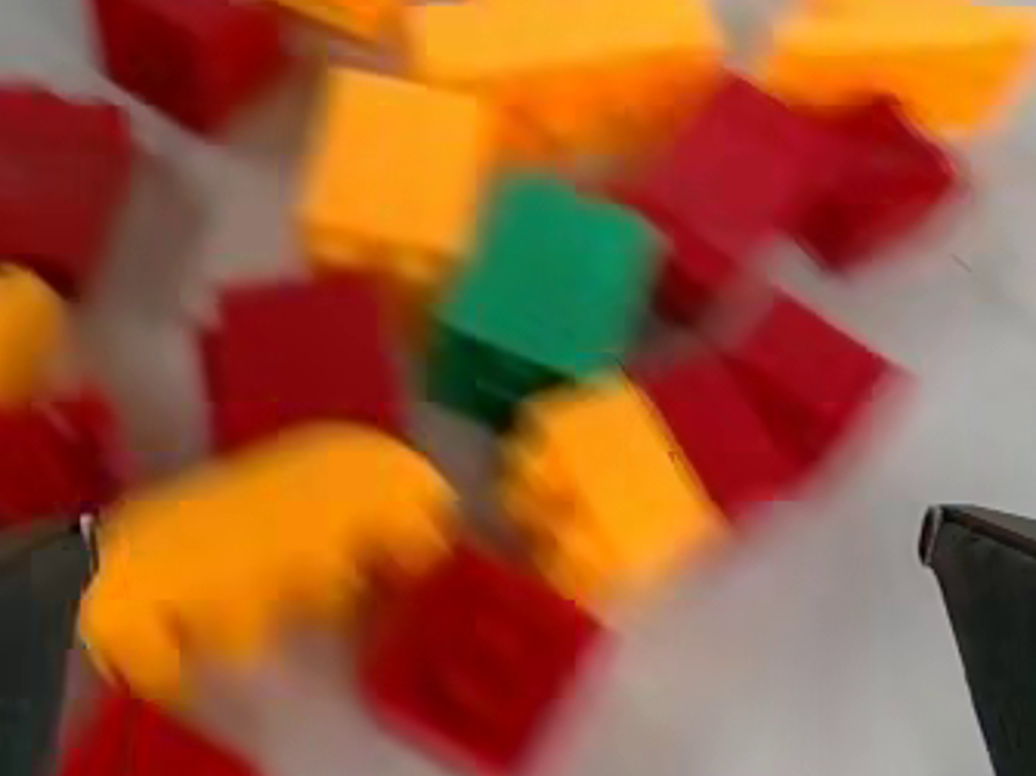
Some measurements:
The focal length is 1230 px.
How long is the green block at pixel 542,310?
=> 4.3 centimetres.
Width across the green block at pixel 542,310, please.
=> 3.0 centimetres.
